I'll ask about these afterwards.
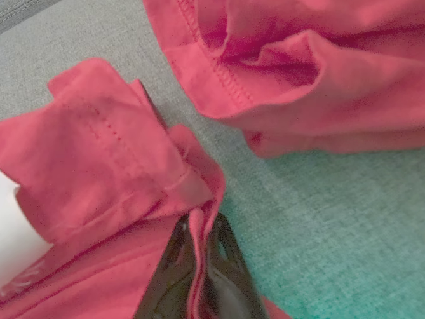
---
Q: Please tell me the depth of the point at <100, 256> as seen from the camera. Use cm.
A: 9.7
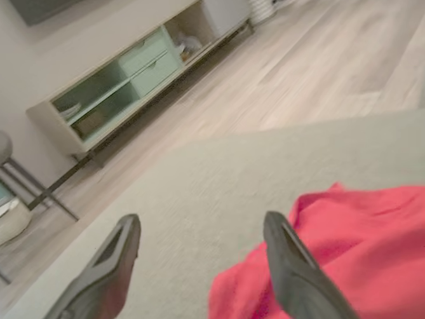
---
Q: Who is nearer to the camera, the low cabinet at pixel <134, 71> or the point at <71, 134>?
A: point at <71, 134>
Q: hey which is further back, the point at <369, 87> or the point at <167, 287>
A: point at <369, 87>
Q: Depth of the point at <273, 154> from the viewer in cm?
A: 35.7
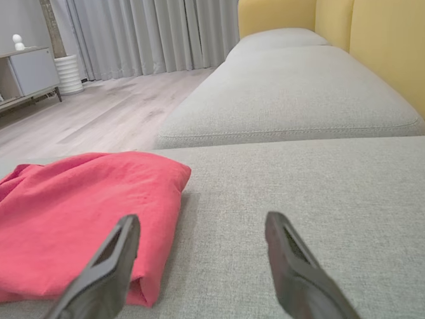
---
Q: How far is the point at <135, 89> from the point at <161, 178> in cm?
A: 297.7
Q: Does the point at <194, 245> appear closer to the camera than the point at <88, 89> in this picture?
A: yes
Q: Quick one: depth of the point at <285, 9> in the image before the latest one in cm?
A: 311.0
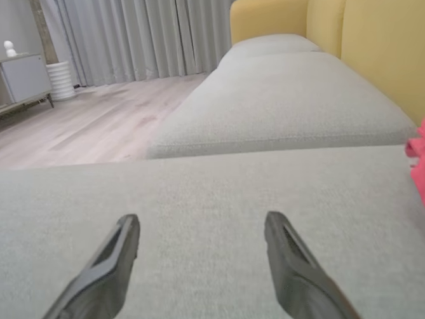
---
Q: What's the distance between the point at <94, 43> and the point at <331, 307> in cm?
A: 419.9
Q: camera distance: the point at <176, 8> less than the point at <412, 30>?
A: no
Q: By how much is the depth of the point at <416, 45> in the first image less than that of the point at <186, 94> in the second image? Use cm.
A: 225.2
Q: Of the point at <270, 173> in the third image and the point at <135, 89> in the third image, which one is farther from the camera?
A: point at <135, 89> in the third image
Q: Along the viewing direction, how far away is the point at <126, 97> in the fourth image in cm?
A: 296.9
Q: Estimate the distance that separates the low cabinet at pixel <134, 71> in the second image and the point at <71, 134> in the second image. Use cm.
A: 60.2
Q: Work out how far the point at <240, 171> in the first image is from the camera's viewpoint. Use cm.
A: 11.3
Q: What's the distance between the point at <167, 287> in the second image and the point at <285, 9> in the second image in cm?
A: 330.0
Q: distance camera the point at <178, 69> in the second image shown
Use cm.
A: 234.7
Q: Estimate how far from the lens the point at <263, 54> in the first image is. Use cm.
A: 9.3
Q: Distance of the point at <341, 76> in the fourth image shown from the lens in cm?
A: 89.6
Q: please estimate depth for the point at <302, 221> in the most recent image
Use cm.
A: 26.3
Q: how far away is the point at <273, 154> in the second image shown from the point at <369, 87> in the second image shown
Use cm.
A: 98.9
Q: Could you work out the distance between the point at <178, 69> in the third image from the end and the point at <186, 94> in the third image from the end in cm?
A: 17.8
